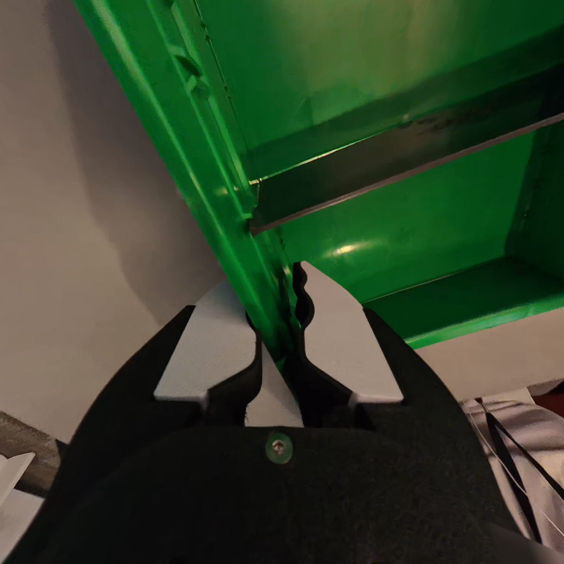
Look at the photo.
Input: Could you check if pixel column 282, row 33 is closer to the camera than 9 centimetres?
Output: no
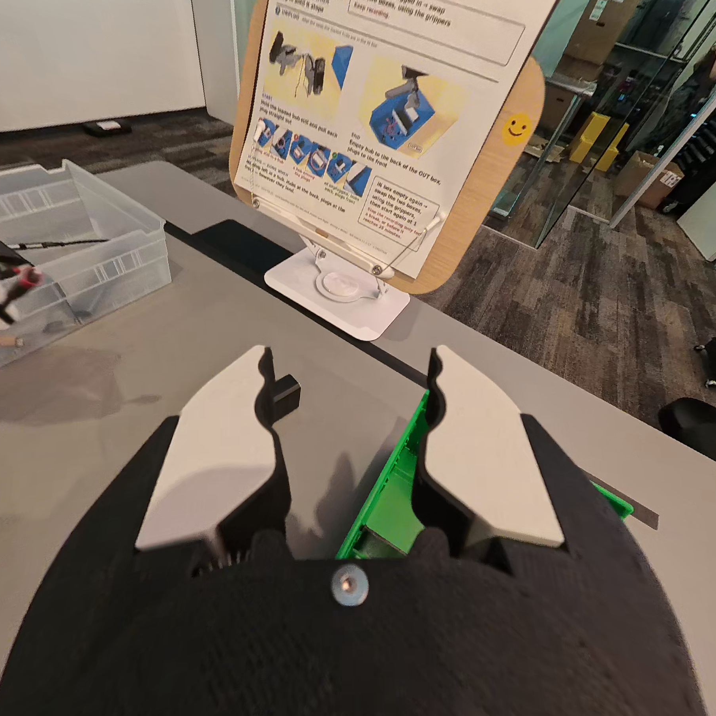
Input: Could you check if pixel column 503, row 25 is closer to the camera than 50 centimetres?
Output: yes
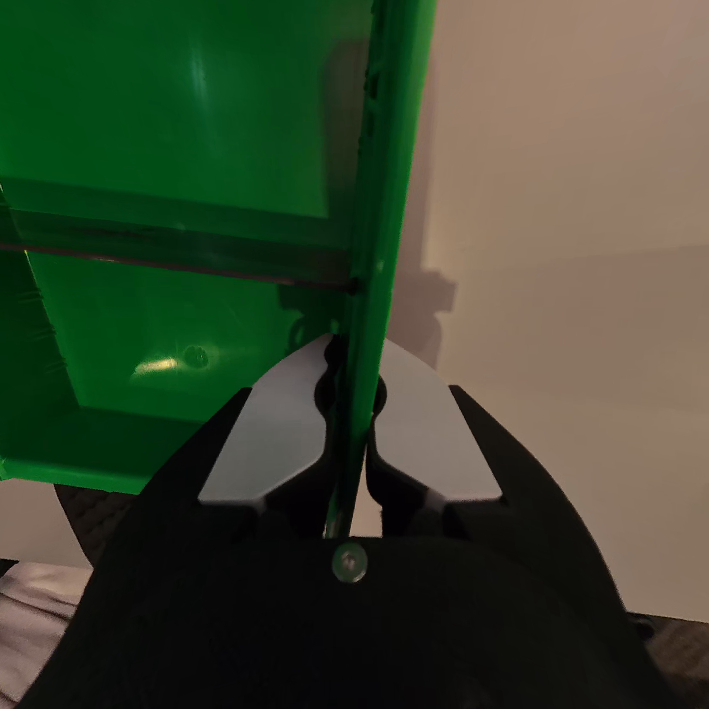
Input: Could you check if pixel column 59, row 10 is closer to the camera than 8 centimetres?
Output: no
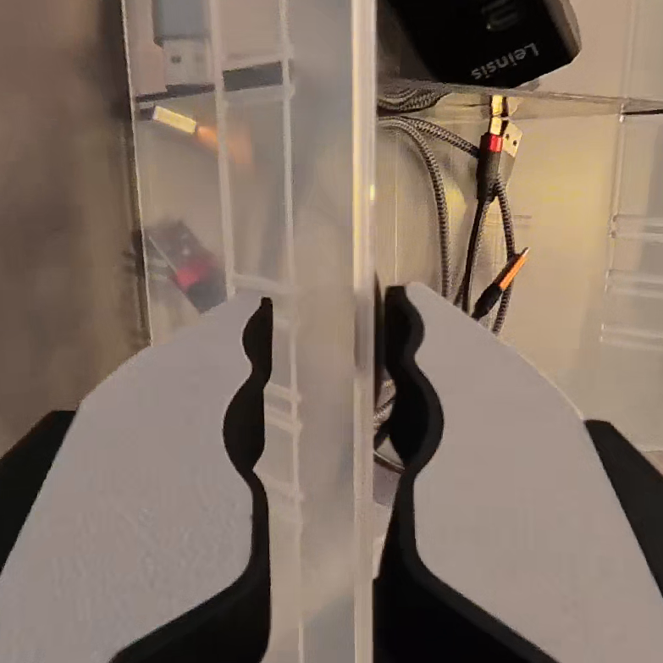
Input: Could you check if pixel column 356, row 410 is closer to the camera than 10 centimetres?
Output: no
